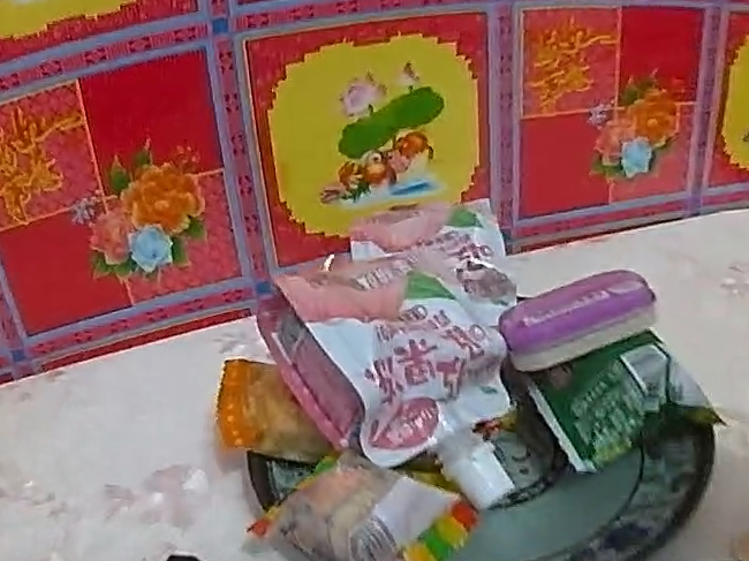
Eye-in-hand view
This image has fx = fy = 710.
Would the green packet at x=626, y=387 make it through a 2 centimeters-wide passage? Nope
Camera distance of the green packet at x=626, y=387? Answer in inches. Roughly 9.5 inches from the viewpoint.
